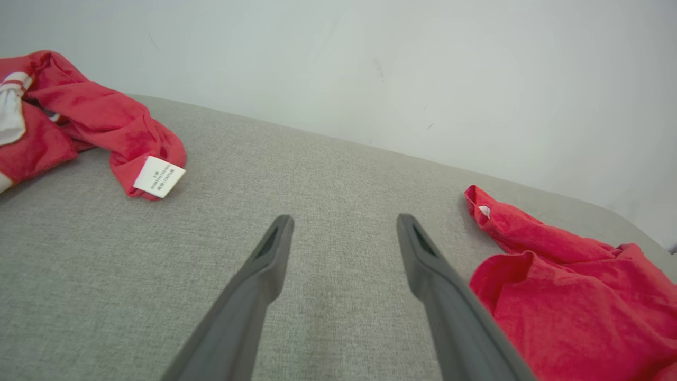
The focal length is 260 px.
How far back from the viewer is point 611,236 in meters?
0.374

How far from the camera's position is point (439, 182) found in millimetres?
335

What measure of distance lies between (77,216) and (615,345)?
0.364m

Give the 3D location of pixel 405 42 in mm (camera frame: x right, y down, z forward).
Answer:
(130, -271, 486)

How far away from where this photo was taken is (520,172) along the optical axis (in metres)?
0.692

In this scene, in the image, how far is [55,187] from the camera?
0.173 metres

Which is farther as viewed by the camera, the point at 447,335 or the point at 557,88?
the point at 557,88

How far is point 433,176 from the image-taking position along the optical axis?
34.9 centimetres

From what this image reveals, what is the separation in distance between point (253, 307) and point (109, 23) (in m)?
0.619

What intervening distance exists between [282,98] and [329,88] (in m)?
0.098

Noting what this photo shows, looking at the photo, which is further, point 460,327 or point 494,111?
point 494,111

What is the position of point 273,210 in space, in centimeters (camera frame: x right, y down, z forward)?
(-5.0, 2.0, 20.7)

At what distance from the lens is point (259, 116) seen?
1.825 feet

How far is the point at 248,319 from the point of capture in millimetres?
62

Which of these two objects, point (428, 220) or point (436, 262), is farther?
point (428, 220)

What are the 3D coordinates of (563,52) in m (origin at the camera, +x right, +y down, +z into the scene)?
(0.463, -0.274, 0.508)

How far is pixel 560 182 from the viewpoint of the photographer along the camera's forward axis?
724 mm

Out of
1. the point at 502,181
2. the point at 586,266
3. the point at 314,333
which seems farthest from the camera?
the point at 502,181

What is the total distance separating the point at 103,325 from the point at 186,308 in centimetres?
3.7

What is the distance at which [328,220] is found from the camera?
0.215 meters

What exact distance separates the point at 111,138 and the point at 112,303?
0.387 feet

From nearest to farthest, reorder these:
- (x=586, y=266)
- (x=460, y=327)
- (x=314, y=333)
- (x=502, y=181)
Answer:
1. (x=460, y=327)
2. (x=314, y=333)
3. (x=586, y=266)
4. (x=502, y=181)

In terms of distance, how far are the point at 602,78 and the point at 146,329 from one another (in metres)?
0.856
